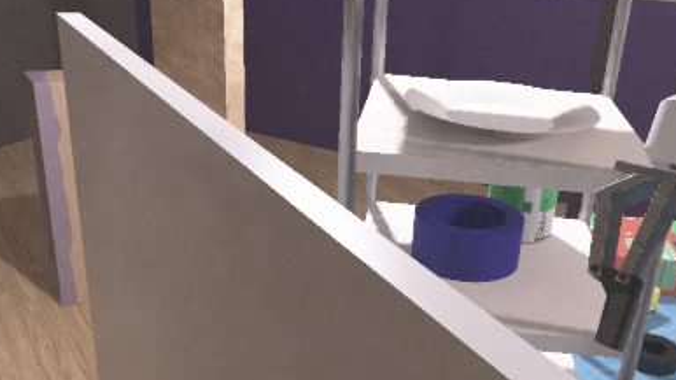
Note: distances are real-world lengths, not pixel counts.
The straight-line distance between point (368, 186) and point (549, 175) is 13.1 inches.
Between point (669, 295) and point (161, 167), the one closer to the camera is point (161, 167).
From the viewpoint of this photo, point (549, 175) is 23.5 inches away.
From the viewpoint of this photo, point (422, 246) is 29.5 inches away.
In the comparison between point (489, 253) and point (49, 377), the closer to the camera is point (489, 253).
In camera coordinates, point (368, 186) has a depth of 35.6 inches.
